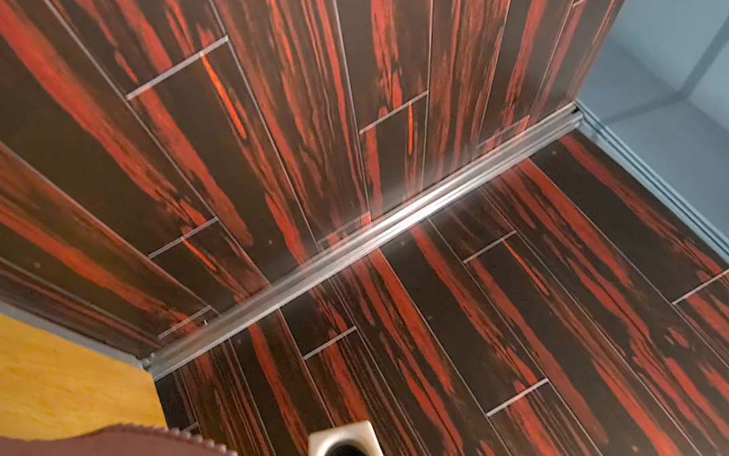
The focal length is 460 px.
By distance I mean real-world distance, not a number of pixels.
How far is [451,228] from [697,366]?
411mm

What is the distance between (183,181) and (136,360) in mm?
427

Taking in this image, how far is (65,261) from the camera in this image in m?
0.525

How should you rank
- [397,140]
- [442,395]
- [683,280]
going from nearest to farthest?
[397,140], [442,395], [683,280]

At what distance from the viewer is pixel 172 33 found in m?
0.400

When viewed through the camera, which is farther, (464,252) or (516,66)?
(464,252)

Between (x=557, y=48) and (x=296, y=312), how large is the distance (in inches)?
23.08

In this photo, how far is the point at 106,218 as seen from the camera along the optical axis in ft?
1.666

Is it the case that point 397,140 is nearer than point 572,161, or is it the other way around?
point 397,140

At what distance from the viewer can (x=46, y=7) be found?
1.081 feet

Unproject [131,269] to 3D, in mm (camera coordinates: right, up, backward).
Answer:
(-329, -56, -605)

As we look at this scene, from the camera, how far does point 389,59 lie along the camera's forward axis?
577 mm

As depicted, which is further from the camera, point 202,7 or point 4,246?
point 4,246

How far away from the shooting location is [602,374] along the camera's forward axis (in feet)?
2.507

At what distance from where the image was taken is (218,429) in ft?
2.537

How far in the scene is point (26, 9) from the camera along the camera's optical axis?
0.322 metres

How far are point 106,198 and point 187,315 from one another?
342 mm

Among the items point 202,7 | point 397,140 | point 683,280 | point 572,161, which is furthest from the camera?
point 572,161

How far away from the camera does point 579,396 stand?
0.751 meters

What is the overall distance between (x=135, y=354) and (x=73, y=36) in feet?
1.952

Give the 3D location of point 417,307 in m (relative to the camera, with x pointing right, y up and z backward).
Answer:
(0.089, -0.137, -0.839)

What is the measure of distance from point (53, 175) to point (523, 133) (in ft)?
2.609

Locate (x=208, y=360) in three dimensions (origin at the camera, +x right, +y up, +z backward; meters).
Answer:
(-0.302, -0.241, -0.834)
